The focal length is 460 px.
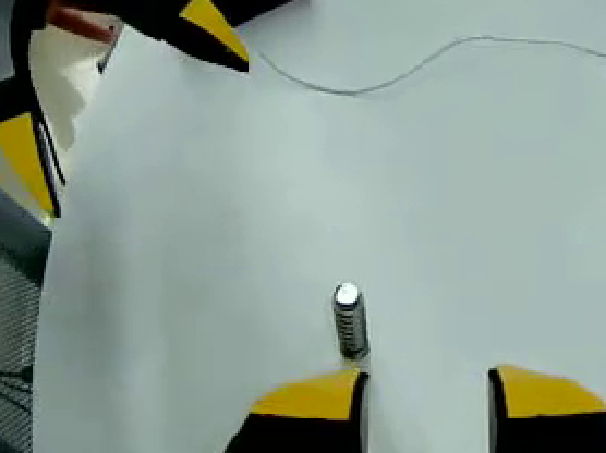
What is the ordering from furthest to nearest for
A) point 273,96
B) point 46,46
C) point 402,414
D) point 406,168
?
point 46,46 > point 273,96 > point 406,168 > point 402,414

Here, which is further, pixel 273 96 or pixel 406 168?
pixel 273 96

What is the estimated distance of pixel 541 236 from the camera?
0.285 m

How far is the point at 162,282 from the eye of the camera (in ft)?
1.002

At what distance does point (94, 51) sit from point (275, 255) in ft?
9.025

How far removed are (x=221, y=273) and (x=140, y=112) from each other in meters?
0.239

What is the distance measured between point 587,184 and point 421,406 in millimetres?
223

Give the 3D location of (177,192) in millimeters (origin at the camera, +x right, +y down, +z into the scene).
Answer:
(-103, -24, 364)

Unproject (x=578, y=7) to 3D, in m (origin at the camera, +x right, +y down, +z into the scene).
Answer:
(0.408, -0.332, 0.547)

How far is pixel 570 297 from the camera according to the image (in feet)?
0.822

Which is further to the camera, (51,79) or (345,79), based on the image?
(51,79)

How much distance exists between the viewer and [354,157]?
1.199 feet

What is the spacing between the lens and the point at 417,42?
0.491 metres

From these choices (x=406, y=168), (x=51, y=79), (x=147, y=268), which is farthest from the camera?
(x=51, y=79)

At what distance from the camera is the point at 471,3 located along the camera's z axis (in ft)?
1.850

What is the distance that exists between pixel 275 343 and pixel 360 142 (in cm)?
19.0

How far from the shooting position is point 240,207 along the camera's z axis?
0.343m

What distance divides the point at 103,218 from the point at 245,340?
16.8 cm

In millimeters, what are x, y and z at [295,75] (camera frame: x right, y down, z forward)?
(-12, -157, 466)

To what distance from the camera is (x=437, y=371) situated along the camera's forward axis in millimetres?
238

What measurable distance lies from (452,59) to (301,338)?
0.352 metres

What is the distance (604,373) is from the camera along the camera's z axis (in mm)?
212

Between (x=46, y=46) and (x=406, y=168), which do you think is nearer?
(x=406, y=168)
